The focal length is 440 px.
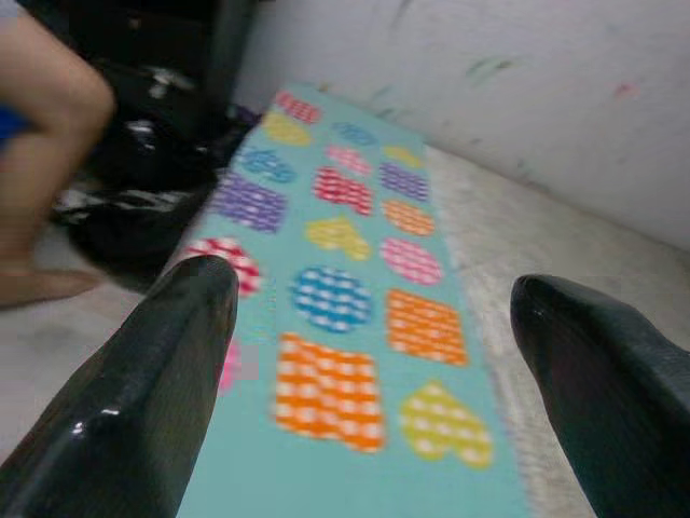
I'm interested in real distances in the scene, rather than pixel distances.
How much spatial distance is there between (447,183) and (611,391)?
1.191 meters

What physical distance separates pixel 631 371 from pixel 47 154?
3.130 ft

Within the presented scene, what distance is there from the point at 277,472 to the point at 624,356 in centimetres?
41.8

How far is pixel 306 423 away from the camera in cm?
47.2

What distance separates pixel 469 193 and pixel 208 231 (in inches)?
31.37

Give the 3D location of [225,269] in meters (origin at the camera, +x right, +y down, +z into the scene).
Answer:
(-0.026, 0.002, 0.094)

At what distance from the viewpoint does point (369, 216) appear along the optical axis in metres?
0.886

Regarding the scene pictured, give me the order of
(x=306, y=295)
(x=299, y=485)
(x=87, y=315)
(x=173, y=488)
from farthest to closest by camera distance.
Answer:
(x=87, y=315), (x=306, y=295), (x=299, y=485), (x=173, y=488)

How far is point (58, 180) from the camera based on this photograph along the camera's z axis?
0.811 metres

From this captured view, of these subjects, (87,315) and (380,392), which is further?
(87,315)

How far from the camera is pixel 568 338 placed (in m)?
0.078

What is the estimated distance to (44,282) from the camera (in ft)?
2.888

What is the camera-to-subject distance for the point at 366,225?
0.855m

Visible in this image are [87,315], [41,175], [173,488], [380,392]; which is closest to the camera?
[173,488]

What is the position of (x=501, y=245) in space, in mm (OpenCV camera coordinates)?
(358, -34, 1040)

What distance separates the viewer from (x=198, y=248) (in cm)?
61.7

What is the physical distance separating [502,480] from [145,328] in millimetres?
556

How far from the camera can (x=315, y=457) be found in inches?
17.61

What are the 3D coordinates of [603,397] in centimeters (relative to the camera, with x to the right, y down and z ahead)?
(3.9, 2.1, 6.8)

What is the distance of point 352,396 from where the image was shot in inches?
20.69

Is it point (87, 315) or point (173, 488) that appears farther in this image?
point (87, 315)

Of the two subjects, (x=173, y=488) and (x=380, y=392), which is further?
(x=380, y=392)

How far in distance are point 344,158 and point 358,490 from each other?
76.4 centimetres
